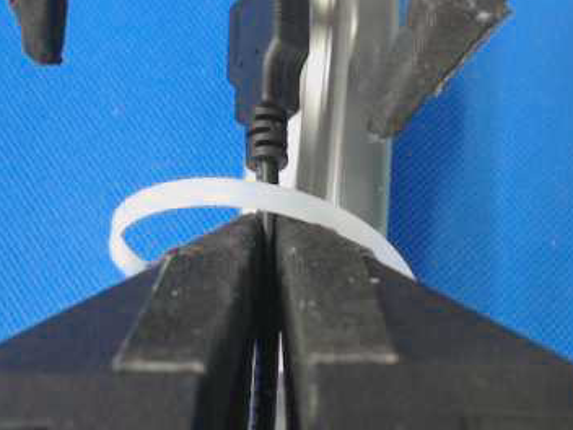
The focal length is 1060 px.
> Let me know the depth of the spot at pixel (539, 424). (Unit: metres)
0.083 metres
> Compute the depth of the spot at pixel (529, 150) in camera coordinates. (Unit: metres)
0.250 metres
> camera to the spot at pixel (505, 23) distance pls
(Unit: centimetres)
26.2 centimetres
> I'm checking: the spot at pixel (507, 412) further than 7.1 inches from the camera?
no
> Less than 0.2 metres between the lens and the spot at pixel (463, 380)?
yes
